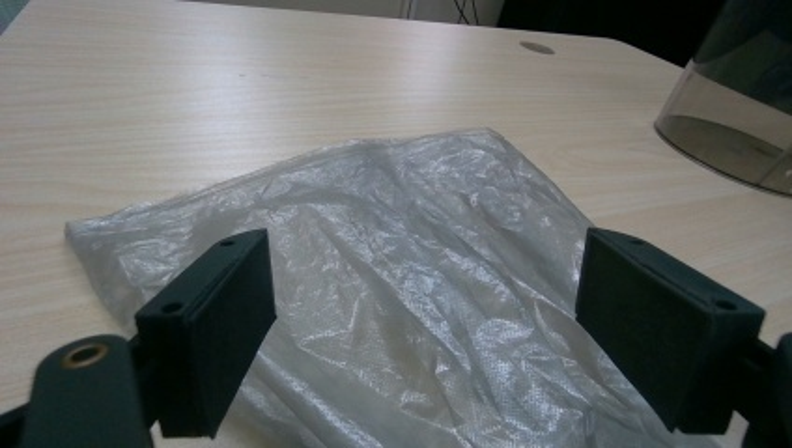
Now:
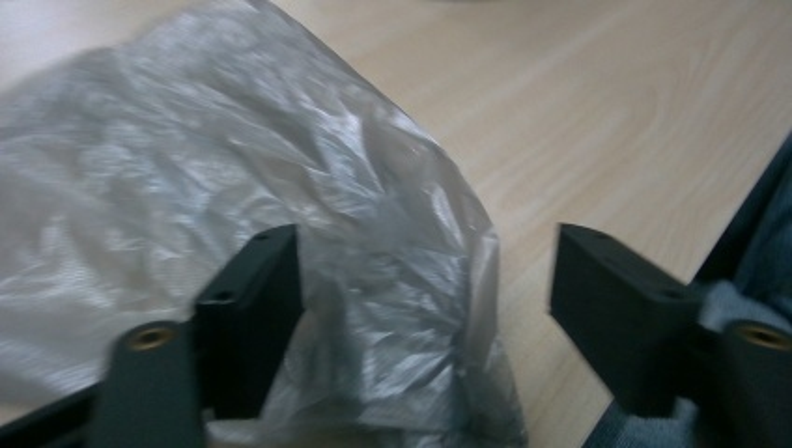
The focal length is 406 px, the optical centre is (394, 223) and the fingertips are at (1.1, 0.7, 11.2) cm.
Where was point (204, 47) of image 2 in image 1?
[460, 168]
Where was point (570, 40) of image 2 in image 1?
out of view
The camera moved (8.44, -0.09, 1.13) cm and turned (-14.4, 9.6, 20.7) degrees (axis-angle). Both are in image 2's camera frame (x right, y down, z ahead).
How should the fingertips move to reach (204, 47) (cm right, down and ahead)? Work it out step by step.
Match in image 1: (460, 168)
Lens distortion: small
Corrected for the turn = (460, 168) rotated by (14.4, -9.6, -20.7) degrees = (350, 52)
Disparity in x = 350 - 204 = 146 px
Pixels from centre = 350 - 394 = -44 px
Depth = (focal length × move right - pixels from centre × move ahead) / disparity = (406 × 8.44 - (-44) × 1.13) / 146 = (3426.64 - (-49.72)) / 146 = 3476.36 / 146 = 23.8 cm
Right of the camera ≈ -11.2 cm
Down from the camera ≈ -10.5 cm
Offset = (right, down, depth) - fingertips = (-11.2, -10.5, 23.8) - (1.1, 0.7, 11.2) = (-12.3, -11.2, 12.6) cm
Between the fingers? no
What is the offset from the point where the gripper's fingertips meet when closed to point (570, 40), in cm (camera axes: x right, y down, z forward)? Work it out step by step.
Match in image 1: out of view, so can't triangulate
Depth ≈ 25.6 cm
Right of the camera ≈ 11.3 cm
Down from the camera ≈ -11.7 cm
Offset = (right, down, depth) - fingertips = (11.3, -11.7, 25.6) - (1.1, 0.7, 11.2) = (10.2, -12.4, 14.4) cm
Between the fingers? no
